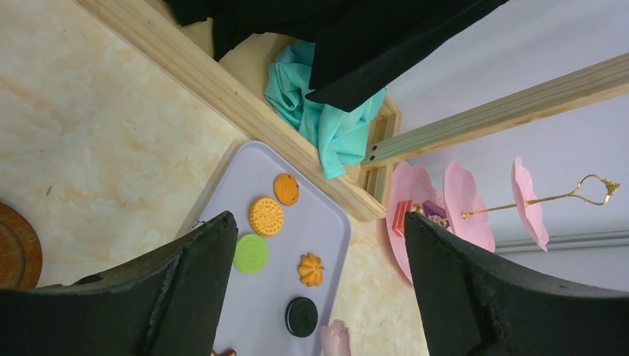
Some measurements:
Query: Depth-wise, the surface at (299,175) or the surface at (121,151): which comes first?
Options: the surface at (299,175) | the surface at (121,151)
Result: the surface at (121,151)
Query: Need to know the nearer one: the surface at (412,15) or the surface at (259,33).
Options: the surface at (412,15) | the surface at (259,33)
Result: the surface at (412,15)
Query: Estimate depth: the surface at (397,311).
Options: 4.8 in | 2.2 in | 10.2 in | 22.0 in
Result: 22.0 in
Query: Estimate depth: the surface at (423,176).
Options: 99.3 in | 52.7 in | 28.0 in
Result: 28.0 in
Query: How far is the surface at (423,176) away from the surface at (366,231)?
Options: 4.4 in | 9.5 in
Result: 9.5 in
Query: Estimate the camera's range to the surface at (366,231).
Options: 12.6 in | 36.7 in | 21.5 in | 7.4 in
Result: 21.5 in
